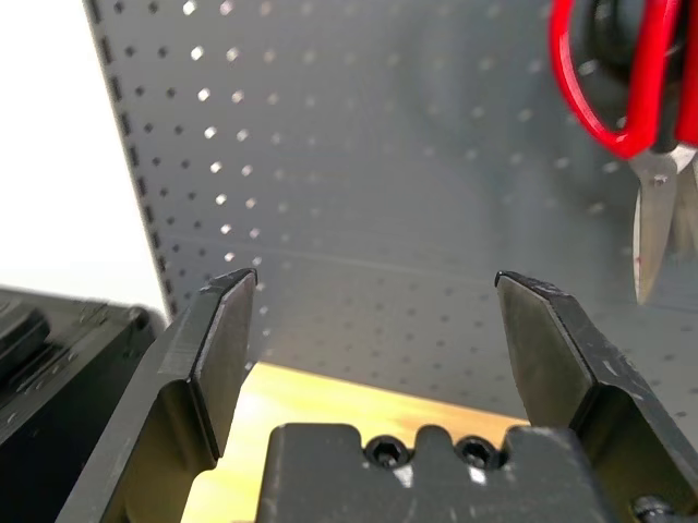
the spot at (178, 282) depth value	358 millimeters
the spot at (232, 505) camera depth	277 millimeters
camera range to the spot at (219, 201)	306 millimeters
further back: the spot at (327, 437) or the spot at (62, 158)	the spot at (62, 158)
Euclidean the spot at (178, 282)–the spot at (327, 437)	323 millimeters
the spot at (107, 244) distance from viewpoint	571 millimeters
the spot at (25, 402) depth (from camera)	480 millimeters
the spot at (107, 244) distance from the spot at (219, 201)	350 millimeters
